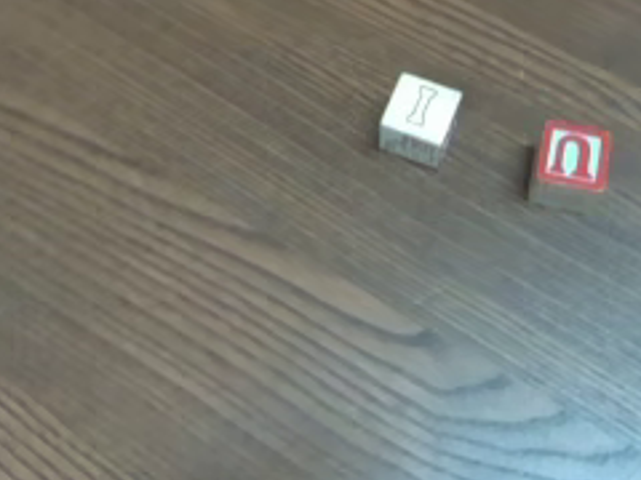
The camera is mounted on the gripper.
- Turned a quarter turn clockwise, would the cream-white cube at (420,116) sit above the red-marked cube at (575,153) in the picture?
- yes
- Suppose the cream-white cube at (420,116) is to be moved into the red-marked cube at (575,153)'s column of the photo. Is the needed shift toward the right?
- yes
